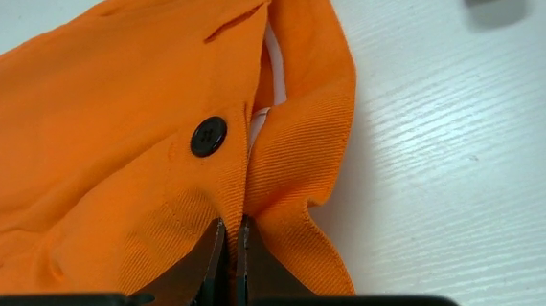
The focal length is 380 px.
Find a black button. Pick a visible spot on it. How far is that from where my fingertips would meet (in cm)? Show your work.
Where the fingertips would meet: at (235, 225), depth ~ 14.9 cm
Black button: at (207, 136), depth ~ 18.3 cm
Forward = object depth - fingertip depth = 18.3 - 14.9 = 3.4 cm
Right of the fingertips ~ -1.5 cm
Down from the fingertips ~ -3.9 cm
Total distance = sqrt(forward**2 + right**2 + down**2) = sqrt(3.4**2 + (-1.5)**2 + (-3.9)**2) = 5.4 cm
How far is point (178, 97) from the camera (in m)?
0.246
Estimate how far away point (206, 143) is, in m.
0.180
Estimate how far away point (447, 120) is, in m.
0.212
